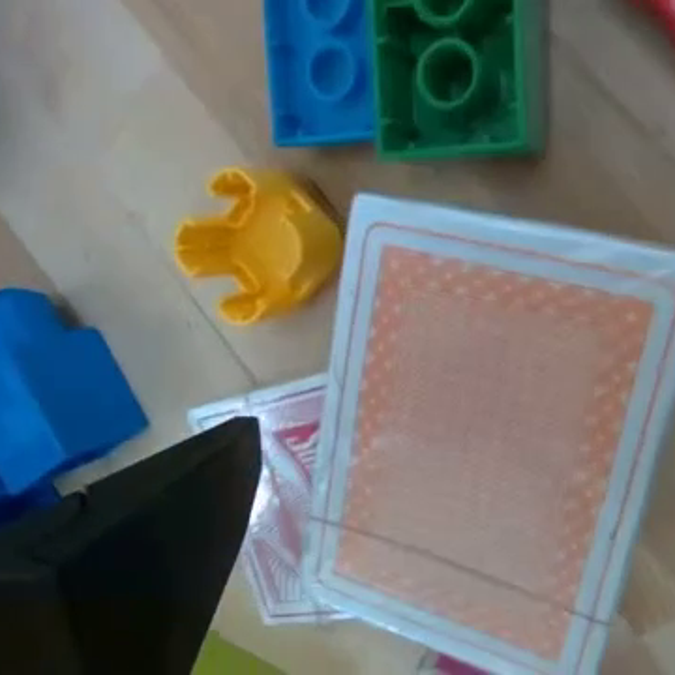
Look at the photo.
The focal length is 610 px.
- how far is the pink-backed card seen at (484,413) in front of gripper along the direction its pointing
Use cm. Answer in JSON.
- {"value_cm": 0.8}
